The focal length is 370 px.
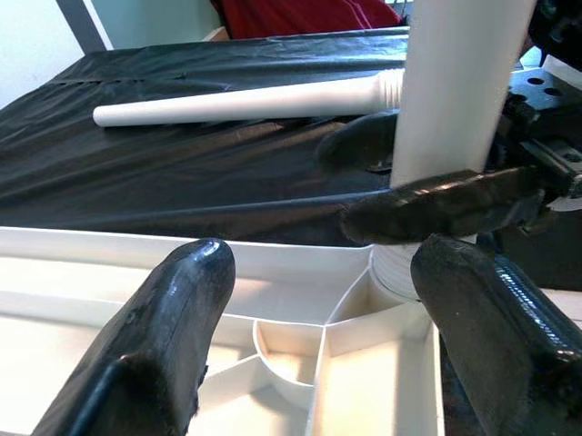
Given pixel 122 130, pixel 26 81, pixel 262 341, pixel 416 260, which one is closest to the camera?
pixel 416 260

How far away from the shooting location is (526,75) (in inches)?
6.59

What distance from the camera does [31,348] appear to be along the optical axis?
228mm

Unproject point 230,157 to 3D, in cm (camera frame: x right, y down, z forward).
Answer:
(-6.5, -6.0, 37.9)

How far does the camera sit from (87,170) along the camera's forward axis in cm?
39.9

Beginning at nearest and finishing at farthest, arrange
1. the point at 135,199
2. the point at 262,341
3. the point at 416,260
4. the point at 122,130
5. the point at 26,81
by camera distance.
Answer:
1. the point at 416,260
2. the point at 262,341
3. the point at 135,199
4. the point at 122,130
5. the point at 26,81

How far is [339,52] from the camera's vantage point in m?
0.633

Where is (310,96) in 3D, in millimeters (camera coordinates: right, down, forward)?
(19, -136, 418)

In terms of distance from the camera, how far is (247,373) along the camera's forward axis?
18.4 centimetres

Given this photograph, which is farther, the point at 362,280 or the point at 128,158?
the point at 128,158

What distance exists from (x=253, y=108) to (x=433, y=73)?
0.327 m

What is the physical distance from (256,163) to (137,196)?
4.62 inches

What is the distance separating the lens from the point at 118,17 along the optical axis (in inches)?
35.36

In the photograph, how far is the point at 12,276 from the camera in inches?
10.78

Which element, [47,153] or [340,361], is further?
[47,153]

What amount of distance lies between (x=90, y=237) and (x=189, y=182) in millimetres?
110

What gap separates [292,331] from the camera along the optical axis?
0.193 metres

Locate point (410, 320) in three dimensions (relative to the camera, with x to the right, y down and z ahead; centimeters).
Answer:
(6.1, 5.5, 19.3)

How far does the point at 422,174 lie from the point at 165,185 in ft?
0.878

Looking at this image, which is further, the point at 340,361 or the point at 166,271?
the point at 340,361

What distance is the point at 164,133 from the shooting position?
17.65 inches

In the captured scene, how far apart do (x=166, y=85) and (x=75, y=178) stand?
0.816 feet

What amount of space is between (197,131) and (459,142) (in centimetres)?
35.1
